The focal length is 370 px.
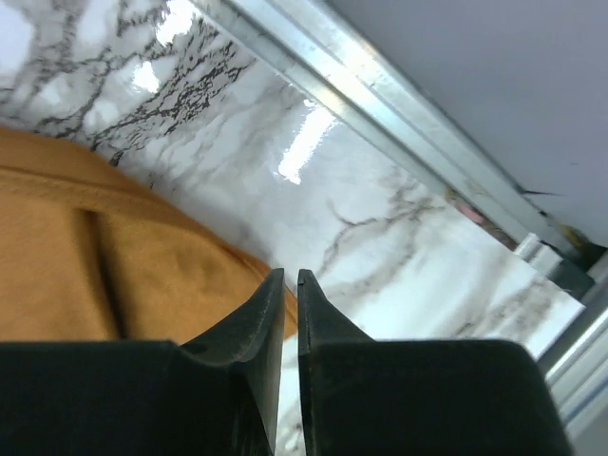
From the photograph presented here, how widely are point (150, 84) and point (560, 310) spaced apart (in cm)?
27.7

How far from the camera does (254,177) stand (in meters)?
0.158

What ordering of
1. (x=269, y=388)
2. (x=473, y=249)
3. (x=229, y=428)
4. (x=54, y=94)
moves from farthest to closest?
(x=473, y=249)
(x=54, y=94)
(x=269, y=388)
(x=229, y=428)

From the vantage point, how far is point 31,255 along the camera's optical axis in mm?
137

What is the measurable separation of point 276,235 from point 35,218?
93mm

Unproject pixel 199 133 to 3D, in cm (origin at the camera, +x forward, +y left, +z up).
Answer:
(14.6, 4.2, 3.8)

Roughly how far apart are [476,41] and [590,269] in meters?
0.226

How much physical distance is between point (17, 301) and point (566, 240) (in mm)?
348

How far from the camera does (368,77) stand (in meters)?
0.197

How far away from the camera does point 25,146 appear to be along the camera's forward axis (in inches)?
4.81

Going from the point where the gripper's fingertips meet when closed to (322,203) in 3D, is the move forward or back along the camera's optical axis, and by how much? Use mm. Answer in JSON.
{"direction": "forward", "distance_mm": 22}

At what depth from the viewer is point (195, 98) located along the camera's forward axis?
14.0 centimetres

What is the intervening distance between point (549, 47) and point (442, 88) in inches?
2.69

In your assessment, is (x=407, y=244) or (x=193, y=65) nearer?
(x=193, y=65)

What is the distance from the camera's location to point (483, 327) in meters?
0.234

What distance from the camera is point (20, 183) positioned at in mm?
119

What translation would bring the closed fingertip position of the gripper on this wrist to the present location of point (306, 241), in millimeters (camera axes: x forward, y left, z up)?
(28, -6, 14)

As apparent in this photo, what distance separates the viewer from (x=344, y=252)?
0.606ft

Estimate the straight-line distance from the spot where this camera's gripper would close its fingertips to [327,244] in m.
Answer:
0.037

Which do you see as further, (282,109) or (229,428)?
(282,109)

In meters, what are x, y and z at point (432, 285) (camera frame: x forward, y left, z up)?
(0.209, -0.071, -0.031)

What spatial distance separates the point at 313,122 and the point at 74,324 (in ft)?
0.426

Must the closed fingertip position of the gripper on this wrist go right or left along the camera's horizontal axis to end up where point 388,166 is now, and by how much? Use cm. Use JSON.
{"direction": "right", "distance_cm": 4.4}

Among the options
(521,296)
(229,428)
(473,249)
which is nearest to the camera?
(229,428)

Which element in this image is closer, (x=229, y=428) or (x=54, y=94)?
(x=229, y=428)

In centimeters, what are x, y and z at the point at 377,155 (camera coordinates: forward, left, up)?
(17.0, -3.2, 3.4)

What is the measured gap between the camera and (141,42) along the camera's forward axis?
129mm
